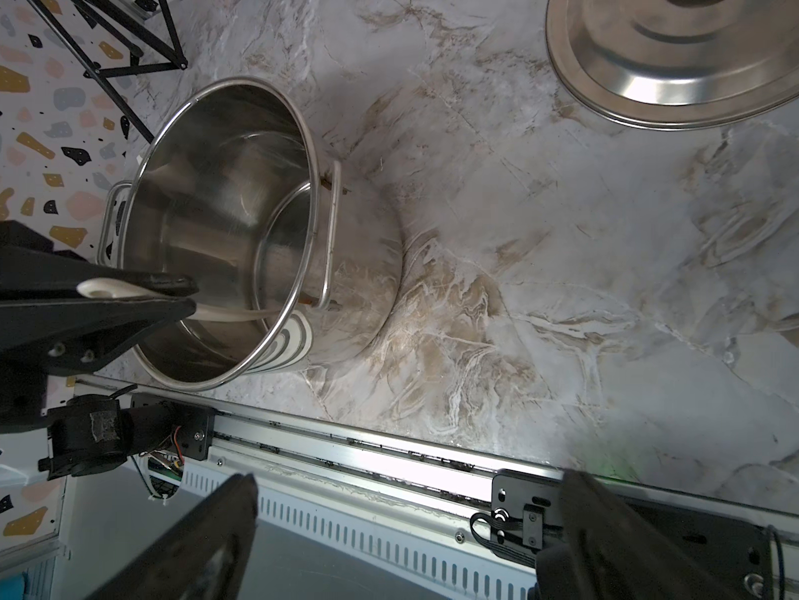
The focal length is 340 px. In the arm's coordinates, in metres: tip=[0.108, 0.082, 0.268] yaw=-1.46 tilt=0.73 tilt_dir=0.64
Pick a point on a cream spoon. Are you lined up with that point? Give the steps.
Cream spoon: at (101, 289)
Going straight down, the gripper lands at: (523, 394)
Error right in the image ≈ -0.171 m
Error up in the image ≈ 0.064 m
Image right, in the arm's axes = (cos(yaw), sin(yaw)) = (cos(-1.46), sin(-1.46)) = (0.111, -0.994)
Image up, in the arm's axes = (-sin(yaw), cos(yaw)) = (0.994, 0.111)
Move = error right * image right + error up * image up = -0.171 * (0.111, -0.994) + 0.064 * (0.994, 0.111) = (0.045, 0.177) m
Goal = tip + move = (0.108, 0.082) + (0.045, 0.177) = (0.153, 0.259) m
Distance to move = sqrt(0.045^2 + 0.177^2) = 0.183 m
Lined up (within 0.02 m)? 0.183 >= 0.02, so no
